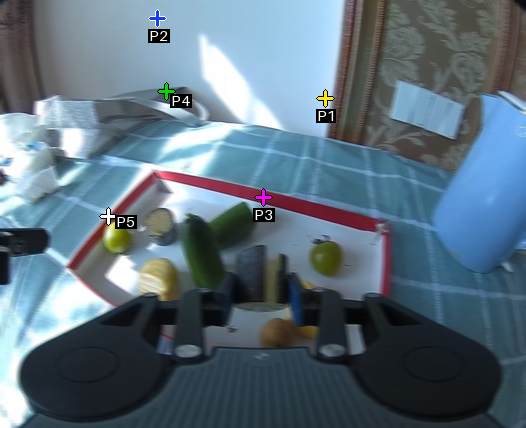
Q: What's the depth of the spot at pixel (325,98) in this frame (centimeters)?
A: The depth is 55.4 cm.
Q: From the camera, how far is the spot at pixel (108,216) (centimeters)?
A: Looks like 25.7 cm.
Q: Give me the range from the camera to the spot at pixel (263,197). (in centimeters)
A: About 29.8 cm.
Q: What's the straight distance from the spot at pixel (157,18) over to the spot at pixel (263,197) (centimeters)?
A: About 63.0 cm, straight-line.
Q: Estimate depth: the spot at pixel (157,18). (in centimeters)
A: Somewhere near 48.3 cm.
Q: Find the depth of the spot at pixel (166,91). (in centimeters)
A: Depth: 57.5 cm.
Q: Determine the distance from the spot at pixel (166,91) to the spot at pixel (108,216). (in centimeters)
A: Roughly 47.0 cm.
